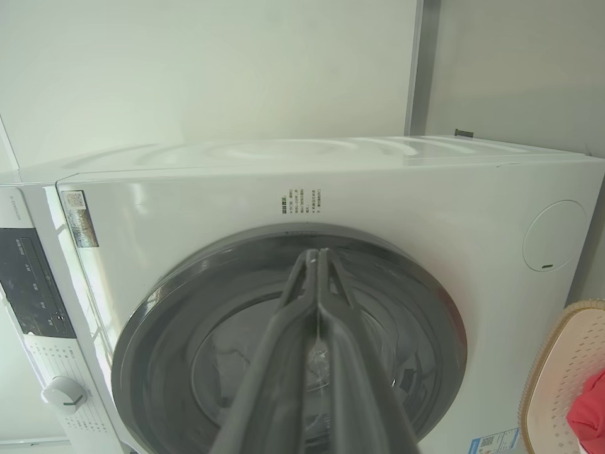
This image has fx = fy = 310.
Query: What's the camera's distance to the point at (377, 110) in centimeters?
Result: The range from the camera to the point at (377, 110) is 95.8 cm.
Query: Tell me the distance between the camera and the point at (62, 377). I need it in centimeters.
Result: The distance between the lens and the point at (62, 377) is 48.5 cm.
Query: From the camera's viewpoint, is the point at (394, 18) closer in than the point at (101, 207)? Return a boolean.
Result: false
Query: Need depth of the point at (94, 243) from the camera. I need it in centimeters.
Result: The distance from the camera to the point at (94, 243) is 38.9 cm.
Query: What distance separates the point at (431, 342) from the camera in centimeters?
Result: The point at (431, 342) appears at a camera distance of 43.1 cm.
